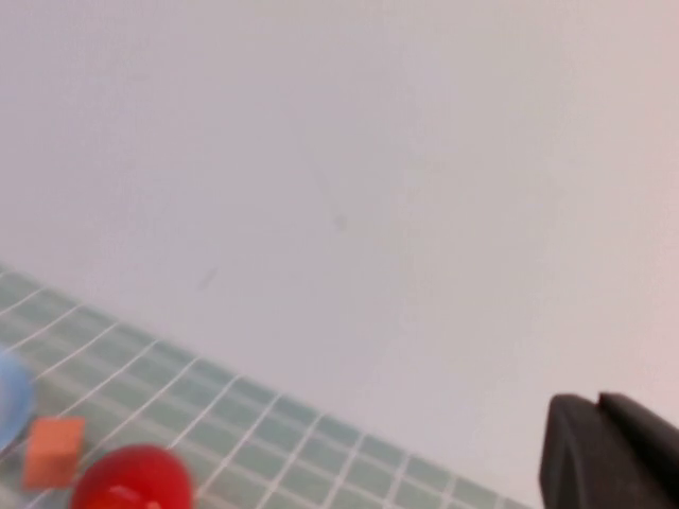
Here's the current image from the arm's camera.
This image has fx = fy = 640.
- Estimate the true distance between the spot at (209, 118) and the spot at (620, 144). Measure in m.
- 0.339m.
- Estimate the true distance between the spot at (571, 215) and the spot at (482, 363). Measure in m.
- 0.158m.
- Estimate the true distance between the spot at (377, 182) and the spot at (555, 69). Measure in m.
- 0.163m.
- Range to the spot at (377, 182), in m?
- 0.547m.
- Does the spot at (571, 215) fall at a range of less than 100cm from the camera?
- Yes.
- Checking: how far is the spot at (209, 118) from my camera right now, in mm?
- 575mm.
